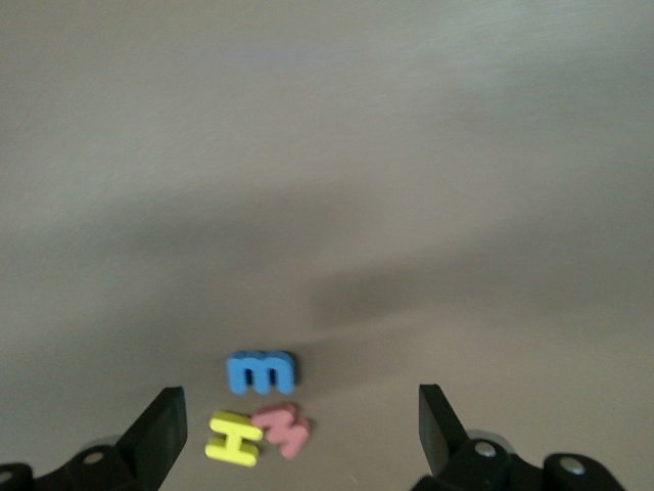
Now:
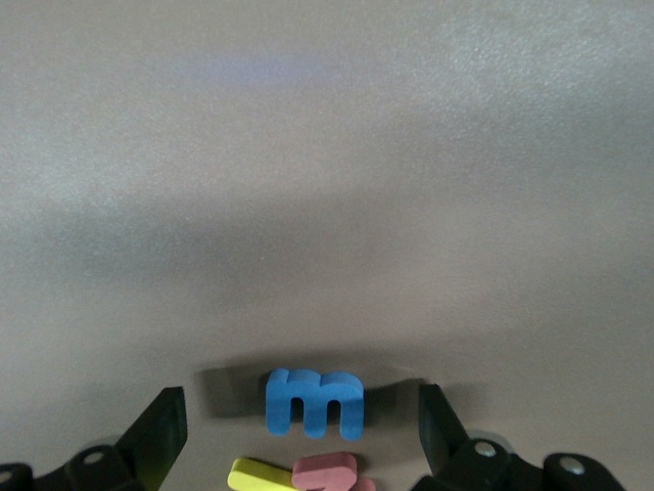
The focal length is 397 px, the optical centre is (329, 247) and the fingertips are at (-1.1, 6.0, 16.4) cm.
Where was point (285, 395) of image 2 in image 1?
[240, 368]
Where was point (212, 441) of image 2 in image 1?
[196, 400]
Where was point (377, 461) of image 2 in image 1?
[308, 405]
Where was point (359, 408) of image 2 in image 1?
[290, 373]
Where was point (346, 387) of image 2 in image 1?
[280, 360]
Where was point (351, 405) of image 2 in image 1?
[284, 371]
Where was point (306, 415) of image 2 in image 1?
[255, 380]
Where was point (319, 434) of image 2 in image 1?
[266, 392]
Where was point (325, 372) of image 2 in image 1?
[266, 352]
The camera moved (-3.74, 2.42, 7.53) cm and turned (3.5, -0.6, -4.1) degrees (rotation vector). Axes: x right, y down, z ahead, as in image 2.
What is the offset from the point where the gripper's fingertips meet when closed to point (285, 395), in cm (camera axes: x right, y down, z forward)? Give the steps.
Same point in image 1: (240, 368)
Lens distortion: small
With the camera's turn undone = (240, 368) rotated by (-3.5, 0.6, 4.1) degrees = (233, 388)
Parallax in x = 233 - 285 = -52 px
Pixels from centre = 233 - 329 = -96 px
Depth = (focal length × move right - pixels from centre × move ahead) / parallax = (397 × (-3.74) - (-96) × 7.53) / (-52) = (-1484.78 - (-722.88)) / (-52) = -761.9 / (-52) = 14.7 cm
Right of the camera = (x - centre x) × depth / focal length = (285 - 329) × 14.7 / 397 = -1.6 cm
Down from the camera = (y - centre y) × depth / focal length = (395 - 247) × 14.7 / 397 = 5.5 cm
From the fingertips = (right, down, depth) - fingertips = (-1.6, 5.5, 14.7) - (-1.1, 6.0, 16.4) = (-0.5, -0.5, -1.7) cm
If I closed now, would that point be between the fingertips? yes
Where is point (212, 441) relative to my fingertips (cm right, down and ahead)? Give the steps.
Same point in image 1: (196, 400)
Lens distortion: small
With the camera's turn undone = (196, 400) rotated by (-3.5, 0.6, 4.1) degrees = (186, 418)
Parallax in x = 186 - 212 = -26 px
Pixels from centre = 186 - 329 = -143 px
Depth = (focal length × move right - pixels from centre × move ahead) / parallax = (397 × (-3.74) - (-143) × 7.53) / (-26) = (-1484.78 - (-1076.79)) / (-26) = -407.99 / (-26) = 15.7 cm
Right of the camera = (x - centre x) × depth / focal length = (212 - 329) × 15.7 / 397 = -4.6 cm
Down from the camera = (y - centre y) × depth / focal length = (441 - 247) × 15.7 / 397 = 7.7 cm
From the fingertips = (right, down, depth) - fingertips = (-4.6, 7.7, 15.7) - (-1.1, 6.0, 16.4) = (-3.5, 1.7, -0.7) cm
If I closed now, would that point be between the fingertips? maybe
